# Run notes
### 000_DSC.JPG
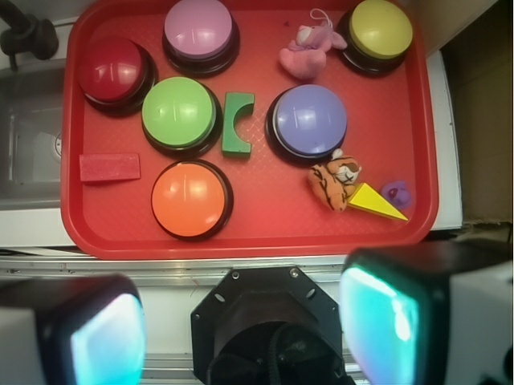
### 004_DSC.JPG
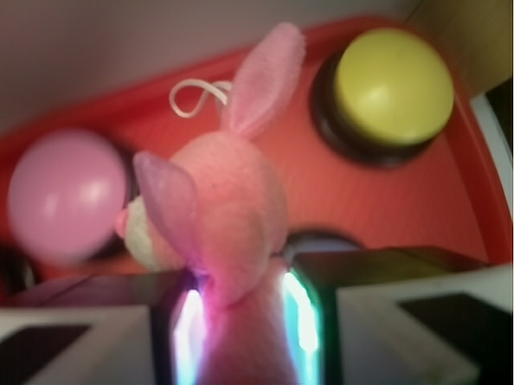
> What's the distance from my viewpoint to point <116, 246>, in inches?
6.1 in
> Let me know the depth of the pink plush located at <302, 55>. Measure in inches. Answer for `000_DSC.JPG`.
10.7 in
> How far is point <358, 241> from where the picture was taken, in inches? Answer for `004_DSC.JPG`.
6.3 in
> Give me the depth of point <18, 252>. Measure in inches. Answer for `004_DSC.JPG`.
6.5 in
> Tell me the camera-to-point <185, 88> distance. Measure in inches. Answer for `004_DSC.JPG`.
6.6 in
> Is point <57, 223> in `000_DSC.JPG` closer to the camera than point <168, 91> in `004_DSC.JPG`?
no
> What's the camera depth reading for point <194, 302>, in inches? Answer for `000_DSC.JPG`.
12.1 in
